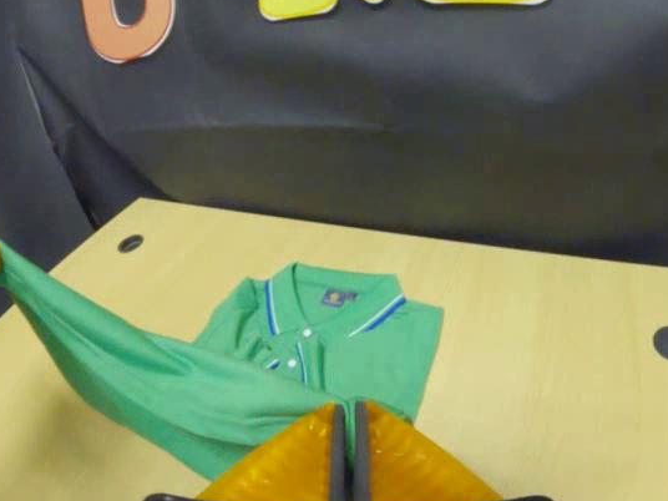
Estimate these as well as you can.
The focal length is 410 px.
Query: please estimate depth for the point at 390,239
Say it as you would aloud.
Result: twenty-three inches
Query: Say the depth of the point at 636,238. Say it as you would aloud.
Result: seventeen inches
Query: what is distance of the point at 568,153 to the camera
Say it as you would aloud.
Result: fifteen inches
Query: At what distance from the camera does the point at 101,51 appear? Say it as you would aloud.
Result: twenty-three inches
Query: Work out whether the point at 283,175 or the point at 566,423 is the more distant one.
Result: the point at 283,175
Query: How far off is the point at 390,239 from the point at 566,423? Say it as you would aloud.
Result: fifteen inches
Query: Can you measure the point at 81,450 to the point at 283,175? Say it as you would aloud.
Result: twenty-one inches
